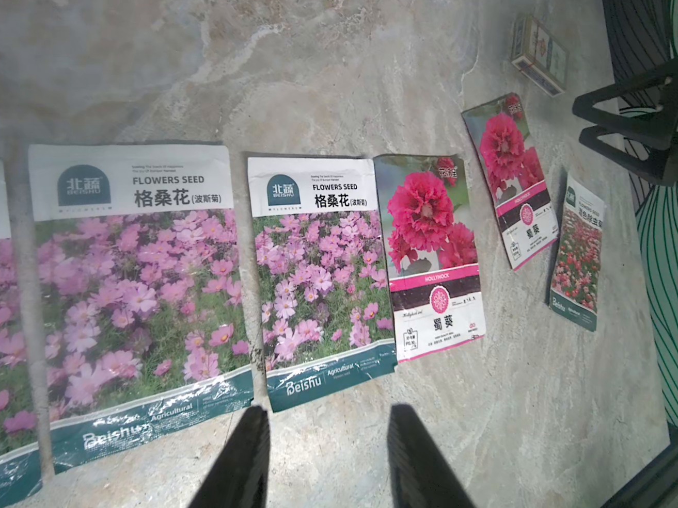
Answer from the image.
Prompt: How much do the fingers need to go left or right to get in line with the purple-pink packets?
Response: Close to 118 millimetres left.

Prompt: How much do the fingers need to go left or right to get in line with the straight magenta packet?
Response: Close to 95 millimetres right.

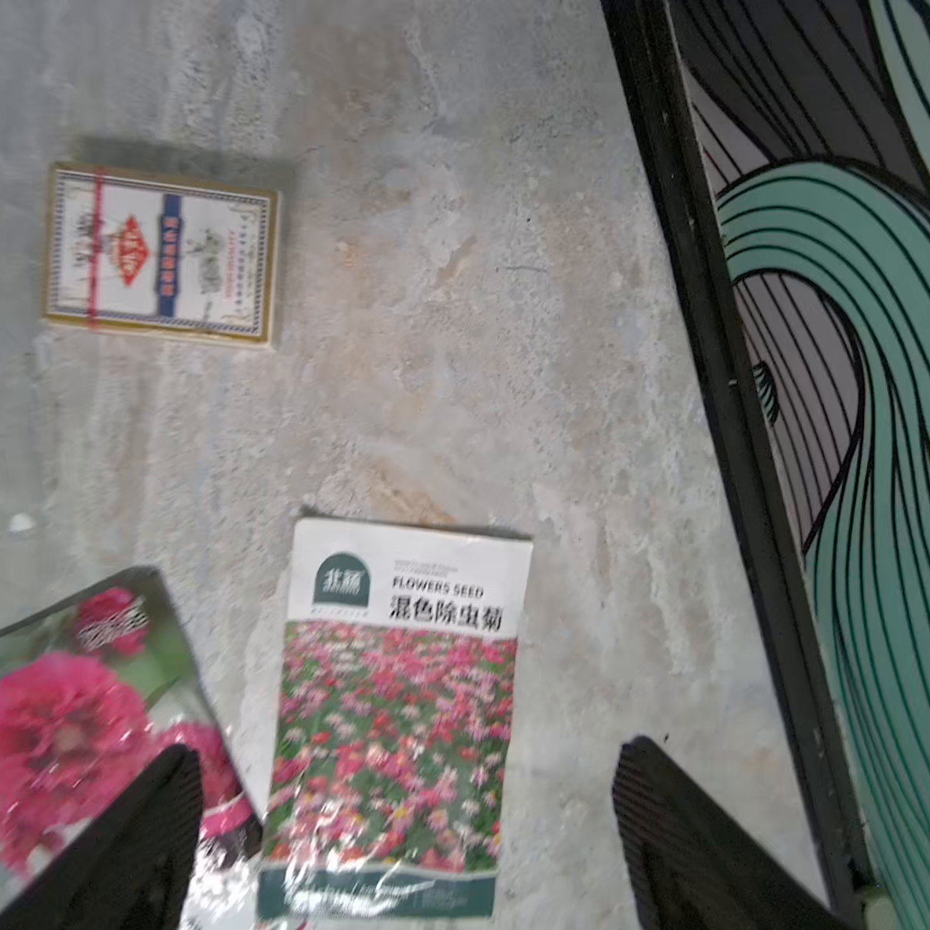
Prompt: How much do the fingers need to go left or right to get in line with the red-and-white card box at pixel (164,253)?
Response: Close to 95 millimetres left.

